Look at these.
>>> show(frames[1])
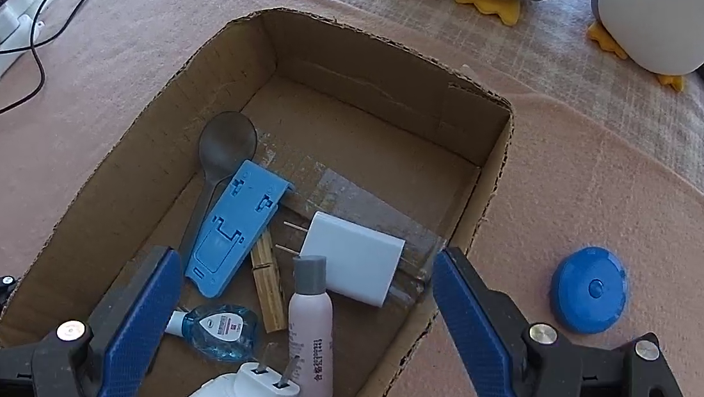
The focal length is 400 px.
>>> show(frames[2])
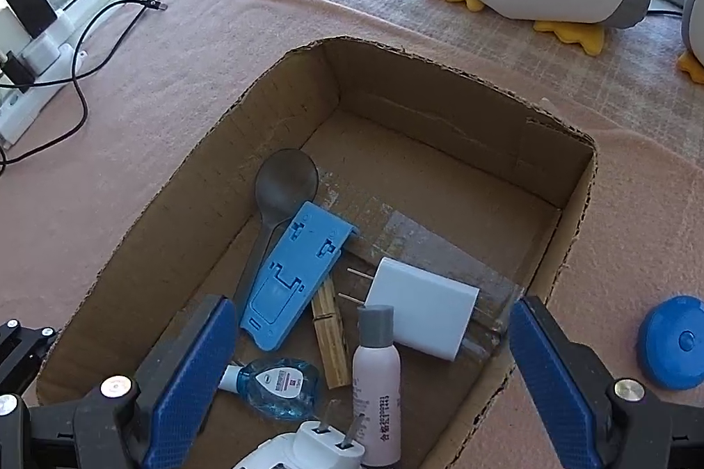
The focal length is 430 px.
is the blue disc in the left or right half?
right
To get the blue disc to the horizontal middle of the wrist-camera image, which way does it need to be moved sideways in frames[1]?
left
